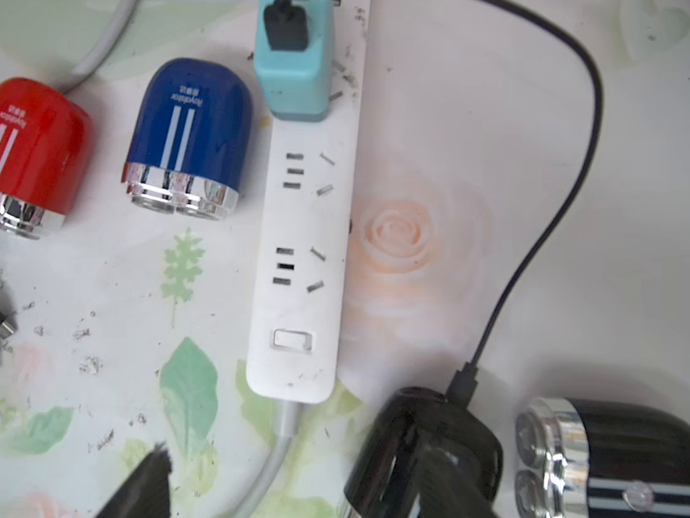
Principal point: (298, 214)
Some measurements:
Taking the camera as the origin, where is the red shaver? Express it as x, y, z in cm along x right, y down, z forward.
-13.4, -2.2, 19.9
